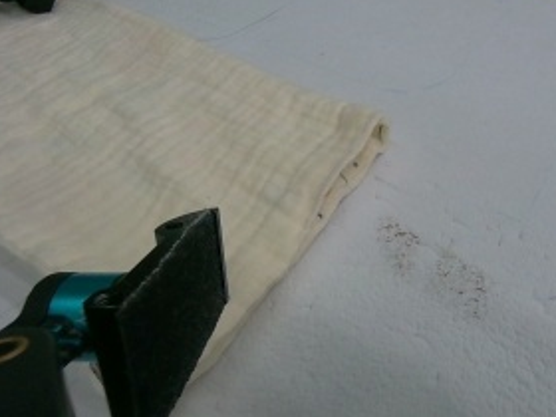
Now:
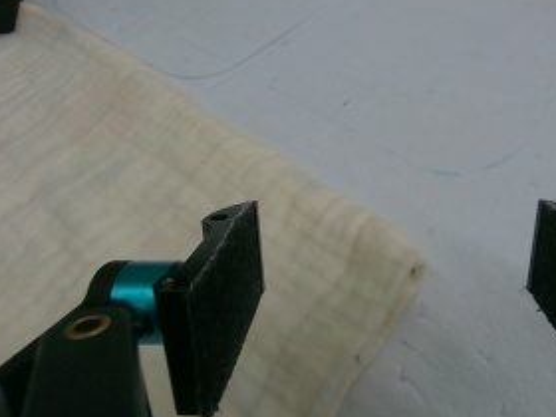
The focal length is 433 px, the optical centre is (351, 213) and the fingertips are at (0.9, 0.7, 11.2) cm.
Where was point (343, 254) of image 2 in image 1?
[332, 123]
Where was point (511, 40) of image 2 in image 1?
[441, 17]
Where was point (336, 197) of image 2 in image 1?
[324, 93]
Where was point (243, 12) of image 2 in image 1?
[237, 0]
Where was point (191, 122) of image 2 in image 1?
[212, 56]
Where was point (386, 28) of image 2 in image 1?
[347, 10]
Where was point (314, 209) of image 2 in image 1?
[310, 100]
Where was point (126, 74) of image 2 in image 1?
[155, 29]
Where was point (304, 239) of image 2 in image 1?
[304, 117]
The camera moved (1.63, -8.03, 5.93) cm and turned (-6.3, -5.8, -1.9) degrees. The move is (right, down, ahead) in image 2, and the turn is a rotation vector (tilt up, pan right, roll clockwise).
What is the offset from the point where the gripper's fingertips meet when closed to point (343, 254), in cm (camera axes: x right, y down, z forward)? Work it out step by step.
Match in image 1: (332, 123)
Lens distortion: small
Corrected for the turn = (332, 123) rotated by (6.3, 5.8, 1.9) degrees = (380, 72)
Shift in y = 72 − 254 = -182 px
Pixels from centre = 72 − 213 = -141 px
Depth = (focal length × move down − pixels from centre × move ahead) ÷ shift = (433 × (-8.03) − (-141) × 5.93) ÷ (-182) = (-3476.99 − (-836.13)) ÷ (-182) = -2640.86 ÷ (-182) = 14.5 cm
Right of the camera = (x − centre x) × depth ÷ focal length = (343 − 351) × 14.5 ÷ 433 = -0.3 cm
Down from the camera = (y − centre y) × depth ÷ focal length = (254 − 213) × 14.5 ÷ 433 = 1.4 cm
From the fingertips = (right, down, depth) − fingertips = (-0.3, 1.4, 14.5) − (0.9, 0.7, 11.2) = (-1.2, 0.7, 3.3) cm
Between the fingers? no
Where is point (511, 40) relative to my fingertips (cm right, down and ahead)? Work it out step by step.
Match in image 1: (441, 17)
Lens distortion: small
Corrected for the turn = (441, 17) rotated by (6.3, 5.8, 1.9) degrees = (503, -46)
Shift in y = -46 − 40 = -86 px
Pixels from centre = -46 − 213 = -259 px
Depth = (focal length × move down − pixels from centre × move ahead) ÷ shift = (433 × (-8.03) − (-259) × 5.93) ÷ (-86) = (-3476.99 − (-1535.87)) ÷ (-86) = -1941.12 ÷ (-86) = 22.6 cm
Right of the camera = (x − centre x) × depth ÷ focal length = (511 − 351) × 22.6 ÷ 433 = 8.4 cm
Down from the camera = (y − centre y) × depth ÷ focal length = (40 − 213) × 22.6 ÷ 433 = -9.0 cm
From the fingertips = (right, down, depth) − fingertips = (8.4, -9.0, 22.6) − (0.9, 0.7, 11.2) = (7.5, -9.7, 11.4) cm
Between the fingers? no
